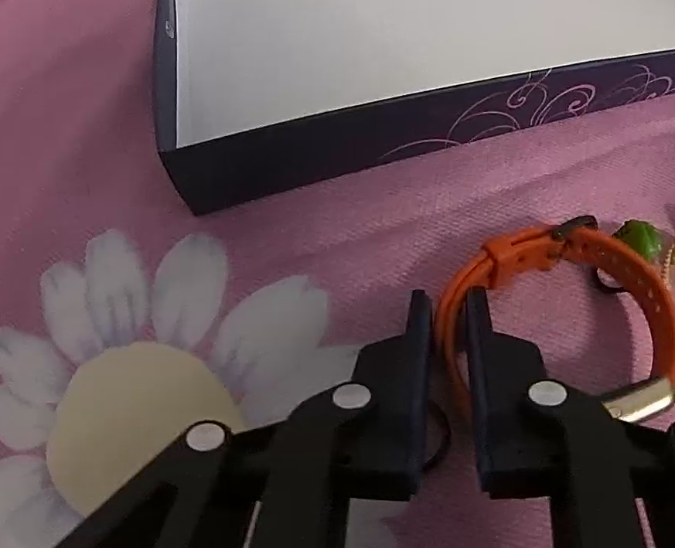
Q: Say how far the surface at (x=201, y=146) is from the surface at (x=521, y=51). Use centimeters.
A: 14.0
Q: For this image, determine the depth of the surface at (x=318, y=154). Use centimeters.
A: 14.0
Q: I need to know which is nearer the camera, the surface at (x=52, y=32) or the surface at (x=471, y=241).
A: surface at (x=471, y=241)
Q: Find the distance between the surface at (x=521, y=51) and the camera. Use centimeters.
A: 17.5
Q: What's the 3D distance the surface at (x=318, y=154) to the surface at (x=471, y=241)? Use centimeters.
A: 5.3
